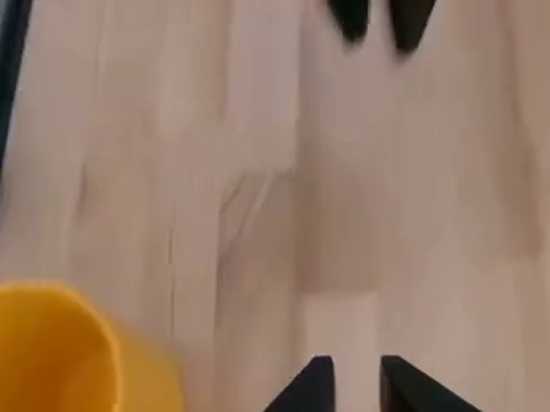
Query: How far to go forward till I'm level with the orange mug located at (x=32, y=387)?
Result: ~0.123 metres
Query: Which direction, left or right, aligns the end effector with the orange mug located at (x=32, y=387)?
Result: left
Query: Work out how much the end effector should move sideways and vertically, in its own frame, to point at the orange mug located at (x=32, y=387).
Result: left 0.151 metres, down 0.081 metres
